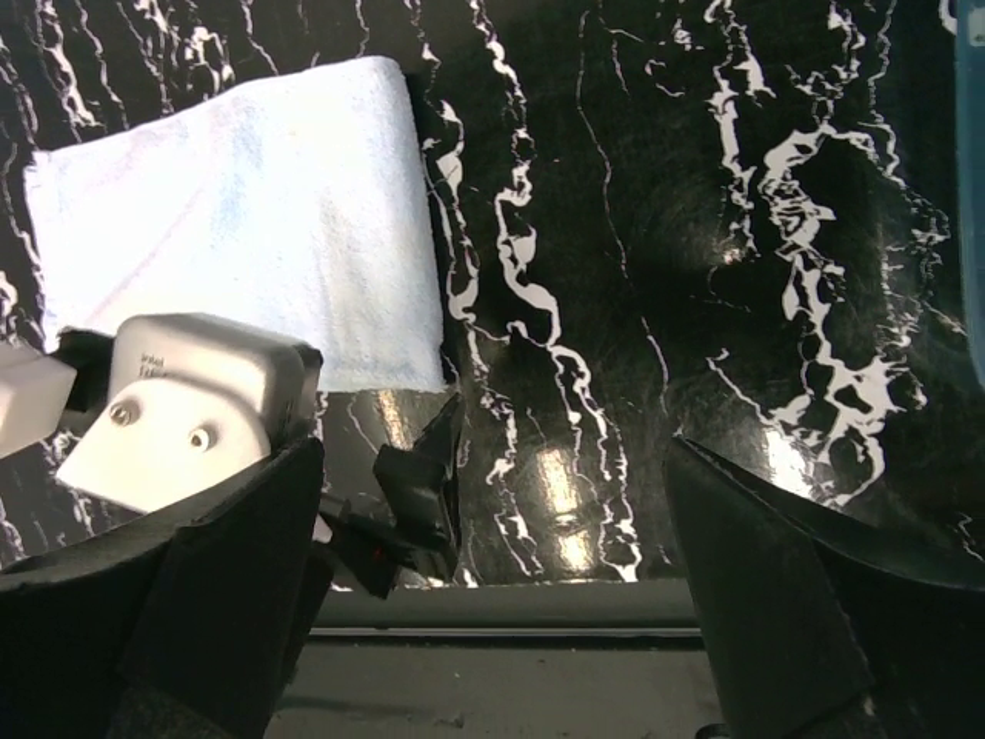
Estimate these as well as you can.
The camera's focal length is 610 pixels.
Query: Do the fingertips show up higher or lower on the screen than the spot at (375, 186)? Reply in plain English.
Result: In the 2D image, the fingertips appear lower than the spot at (375, 186).
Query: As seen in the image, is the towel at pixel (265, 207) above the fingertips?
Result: Yes.
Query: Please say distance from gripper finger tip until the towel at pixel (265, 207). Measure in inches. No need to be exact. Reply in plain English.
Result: Something like 12 inches.
